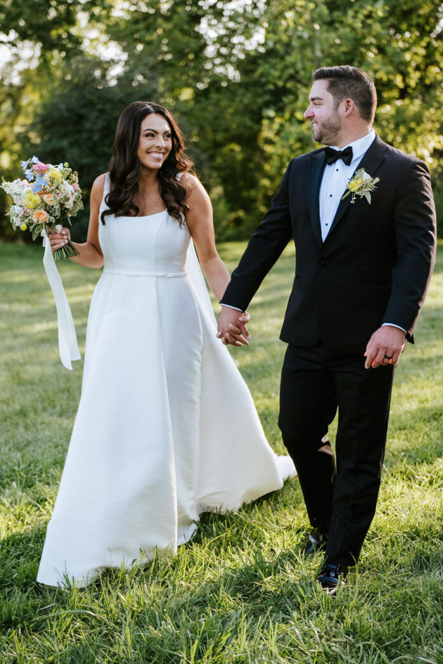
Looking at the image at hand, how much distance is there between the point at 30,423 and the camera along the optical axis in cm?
621

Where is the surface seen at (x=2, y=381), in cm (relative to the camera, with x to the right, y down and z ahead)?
(-217, 49, 764)

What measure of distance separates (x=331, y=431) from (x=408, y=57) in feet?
58.2

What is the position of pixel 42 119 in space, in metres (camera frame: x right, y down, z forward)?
(-4.93, -5.85, 20.81)

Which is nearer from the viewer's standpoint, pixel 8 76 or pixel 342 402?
pixel 342 402

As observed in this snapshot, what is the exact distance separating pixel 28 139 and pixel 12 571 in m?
20.0

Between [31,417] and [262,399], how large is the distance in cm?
192

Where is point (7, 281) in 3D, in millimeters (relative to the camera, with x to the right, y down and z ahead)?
(-4472, -1062, 15994)

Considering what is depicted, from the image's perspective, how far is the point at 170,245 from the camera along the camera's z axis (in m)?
4.09

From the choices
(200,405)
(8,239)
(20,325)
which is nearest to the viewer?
(200,405)

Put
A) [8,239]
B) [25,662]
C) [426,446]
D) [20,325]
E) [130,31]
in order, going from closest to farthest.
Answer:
[25,662]
[426,446]
[20,325]
[130,31]
[8,239]

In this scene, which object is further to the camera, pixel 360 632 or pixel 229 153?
pixel 229 153

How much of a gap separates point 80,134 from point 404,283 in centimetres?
1875

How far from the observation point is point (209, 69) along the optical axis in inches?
936

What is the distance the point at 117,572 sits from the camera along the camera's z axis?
379 cm

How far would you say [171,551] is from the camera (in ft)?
12.7

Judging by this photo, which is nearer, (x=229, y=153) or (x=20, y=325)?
(x=20, y=325)

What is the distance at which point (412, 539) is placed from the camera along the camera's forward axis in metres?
3.82

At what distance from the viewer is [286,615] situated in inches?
126

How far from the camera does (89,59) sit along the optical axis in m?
20.8

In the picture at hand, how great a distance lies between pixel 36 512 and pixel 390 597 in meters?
2.10

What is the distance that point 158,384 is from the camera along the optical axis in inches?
155

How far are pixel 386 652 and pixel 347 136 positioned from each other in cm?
216
